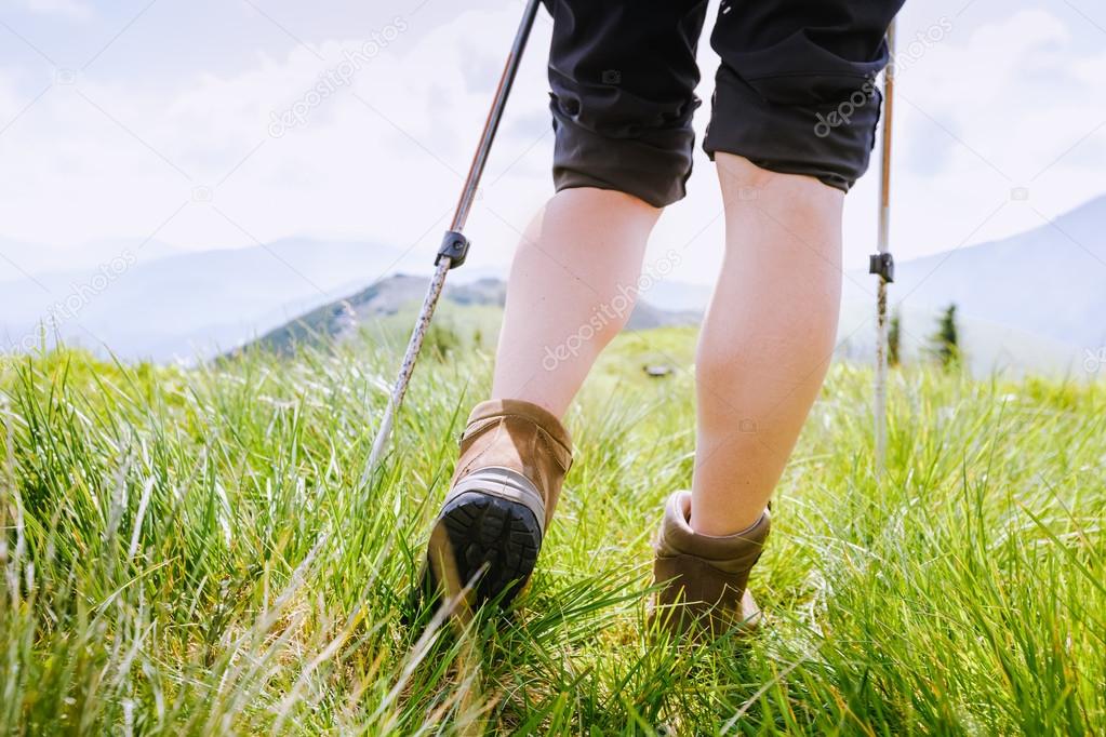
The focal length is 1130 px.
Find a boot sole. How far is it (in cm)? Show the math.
Position in the image: (482, 548)
Endpoints: (424, 589), (533, 512)
Size in pixels = √((533 - 424)² + (589 - 512)²) = 133 px
Real size ≈ 9.4 cm
Depth = focal length × real size / size in pixels = 1130 × 9.4 / 133 = 79.9 cm
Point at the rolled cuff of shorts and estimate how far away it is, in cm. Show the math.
Position in the image: (797, 132)
Endpoints: (713, 118), (874, 143)
Size in pixels = √((874 - 713)² + (143 - 118)²) = 163 px
Real size ≈ 11.8 cm
Depth = focal length × real size / size in pixels = 1130 × 11.8 / 163 = 81.8 cm
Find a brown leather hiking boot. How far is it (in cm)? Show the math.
Position in the image: (498, 500)
Endpoints: (470, 604), (532, 405)
Size in pixels = √((532 - 470)² + (604 - 405)²) = 208 px
Real size ≈ 14.9 cm
Depth = focal length × real size / size in pixels = 1130 × 14.9 / 208 = 80.9 cm
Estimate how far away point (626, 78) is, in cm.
90.8
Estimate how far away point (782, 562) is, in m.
1.081
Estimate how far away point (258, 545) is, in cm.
83.4
